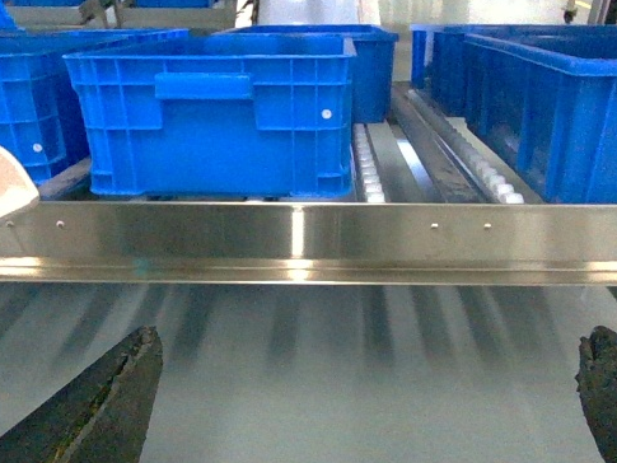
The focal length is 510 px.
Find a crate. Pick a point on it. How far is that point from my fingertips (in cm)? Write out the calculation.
Where the fingertips would meet: pixel (364, 347), depth ≈ 10.1 cm
Crate: pixel (215, 115), depth ≈ 55.5 cm
Ahead = object depth - fingertip depth = 55.5 - 10.1 = 45.4 cm
Right of the fingertips ≈ -12.2 cm
Down from the fingertips ≈ -15.0 cm
Straight-line distance = sqrt(ahead^2 + right^2 + down^2) = sqrt(45.4^2 + (-12.2)^2 + (-15.0)^2) = 49.3 cm
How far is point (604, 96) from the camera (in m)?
0.53
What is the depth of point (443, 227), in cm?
55.1
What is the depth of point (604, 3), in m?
1.09
